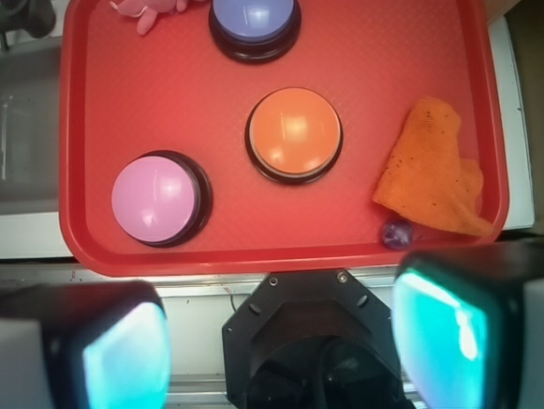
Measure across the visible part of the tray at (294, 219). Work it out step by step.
Real size ≈ 40.3 cm
Edges: (61, 120), (498, 107)
Size in pixels = √((498 - 61)² + (120 - 107)²) = 437 px
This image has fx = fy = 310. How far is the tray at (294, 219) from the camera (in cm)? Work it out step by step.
Depth = focal length · real size / size in pixels = 310 · 40.3 / 437 = 28.6 cm
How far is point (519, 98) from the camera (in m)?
0.294
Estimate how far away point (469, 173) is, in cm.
27.5
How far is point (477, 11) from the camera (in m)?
0.284
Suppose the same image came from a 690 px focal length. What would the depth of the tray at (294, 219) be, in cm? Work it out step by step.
Depth = focal length · real size / size in pixels = 690 · 40.3 / 437 = 63.6 cm
